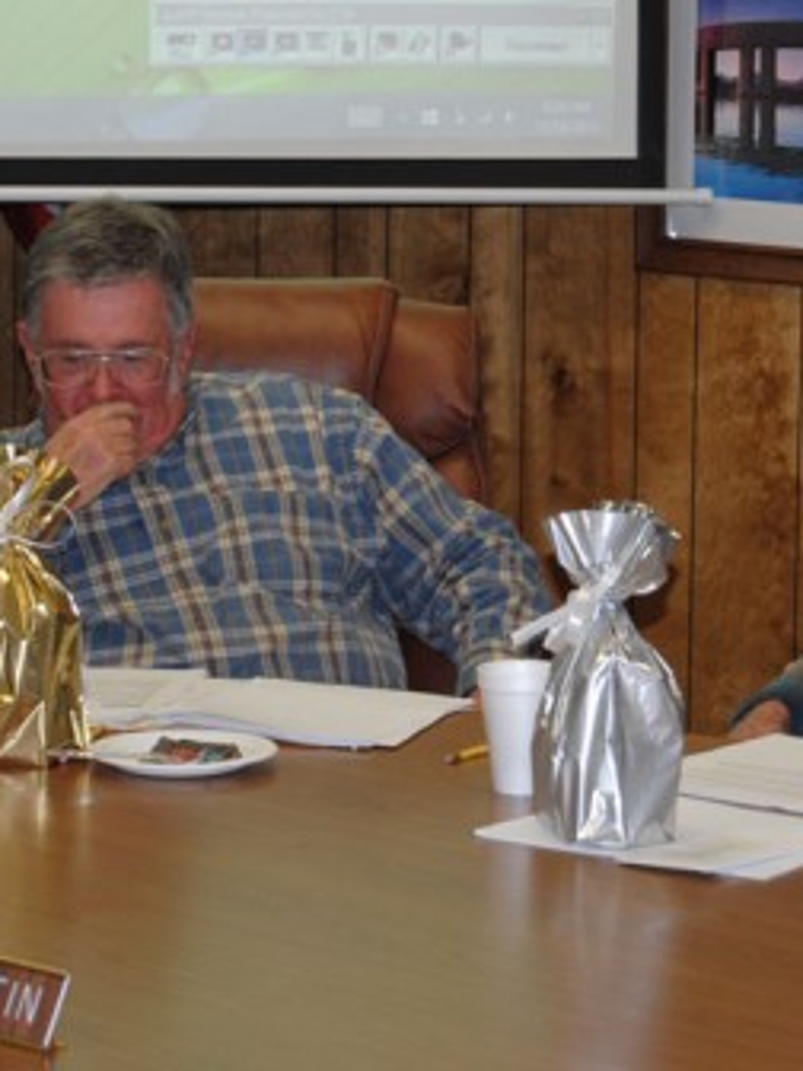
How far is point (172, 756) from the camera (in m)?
3.264
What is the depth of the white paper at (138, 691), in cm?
356.5
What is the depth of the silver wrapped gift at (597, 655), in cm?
296.8
